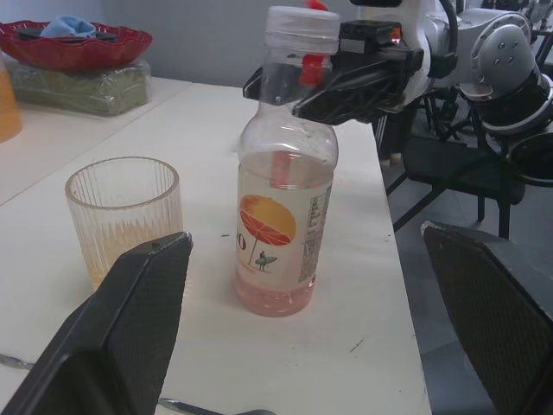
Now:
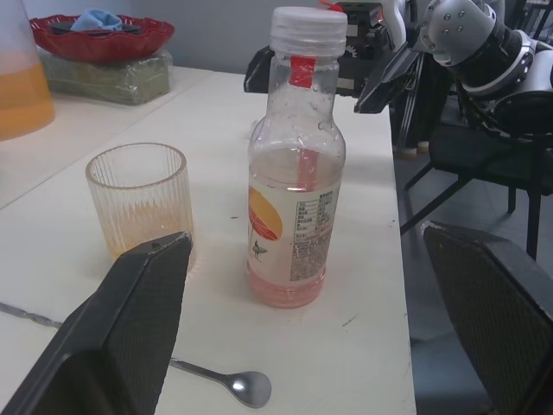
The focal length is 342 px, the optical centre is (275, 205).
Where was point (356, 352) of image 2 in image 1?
[368, 379]
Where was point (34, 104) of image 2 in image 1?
out of view
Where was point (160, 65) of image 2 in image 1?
[138, 74]
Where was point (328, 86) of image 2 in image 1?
moved
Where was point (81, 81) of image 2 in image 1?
[52, 91]
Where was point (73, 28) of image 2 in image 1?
[42, 34]
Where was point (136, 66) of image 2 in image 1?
[112, 75]
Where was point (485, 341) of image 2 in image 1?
on the gripper
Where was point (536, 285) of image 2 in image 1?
on the gripper
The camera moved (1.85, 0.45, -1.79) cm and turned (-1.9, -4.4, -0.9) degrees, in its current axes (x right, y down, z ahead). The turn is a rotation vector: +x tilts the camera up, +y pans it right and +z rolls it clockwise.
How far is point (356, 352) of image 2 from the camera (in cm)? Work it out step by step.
Same point in image 1: (368, 379)
Lens distortion: small
Without the rotation = (368, 379) rotated by (1.9, 4.4, 0.9) degrees = (392, 371)
Disparity in x = 392 − 356 = 36 px
Pixels from centre = 392 − 275 = 117 px
Depth = (focal length × move right − pixels from centre × move ahead) / disparity = (342 × 1.85 − 117 × (-1.79)) / 36 = (632.7 − (-209.43)) / 36 = 842.13 / 36 = 23.4 cm
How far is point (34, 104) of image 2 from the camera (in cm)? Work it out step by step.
Same point in image 1: out of view, so can't triangulate
Depth by eye ≈ 47.9 cm
